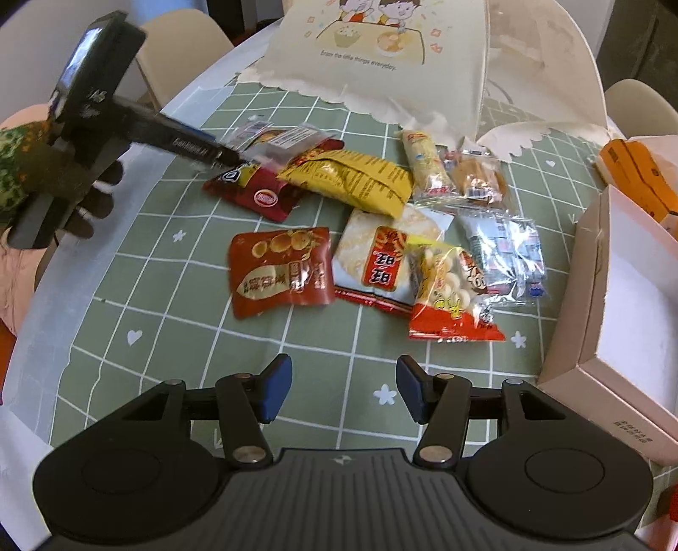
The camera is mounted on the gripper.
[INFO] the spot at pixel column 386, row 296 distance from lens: 0.217 m
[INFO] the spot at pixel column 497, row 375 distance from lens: 0.199 m
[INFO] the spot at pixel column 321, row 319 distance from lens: 0.220 m
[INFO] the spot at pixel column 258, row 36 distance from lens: 0.578 m
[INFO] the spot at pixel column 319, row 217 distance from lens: 0.264 m
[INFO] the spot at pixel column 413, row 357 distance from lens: 0.206 m
